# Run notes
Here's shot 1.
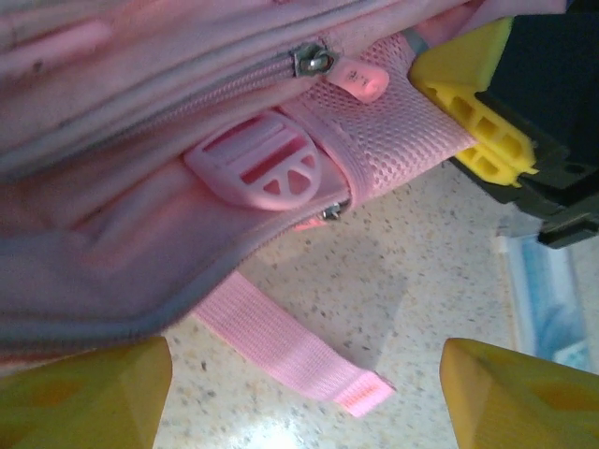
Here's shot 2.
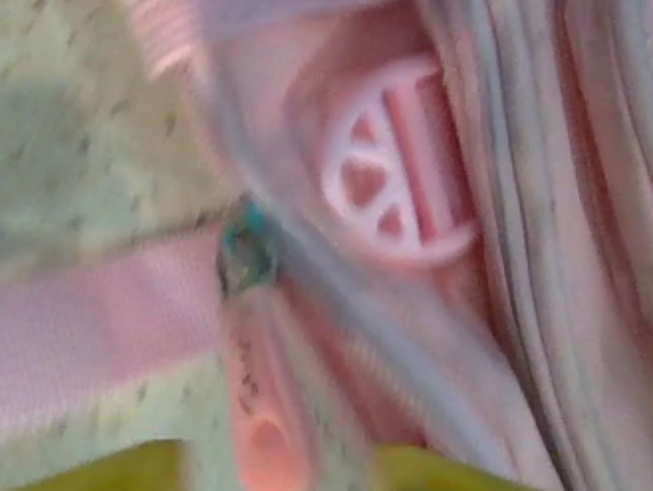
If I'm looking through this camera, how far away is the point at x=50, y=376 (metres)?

0.145

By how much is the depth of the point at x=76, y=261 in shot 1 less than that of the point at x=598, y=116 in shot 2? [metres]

0.041

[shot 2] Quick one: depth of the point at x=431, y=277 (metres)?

0.127

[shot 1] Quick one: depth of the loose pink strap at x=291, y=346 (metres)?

0.162

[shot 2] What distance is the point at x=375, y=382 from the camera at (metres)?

0.120

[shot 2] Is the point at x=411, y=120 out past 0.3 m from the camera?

No.

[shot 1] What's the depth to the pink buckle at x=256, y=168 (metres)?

0.102

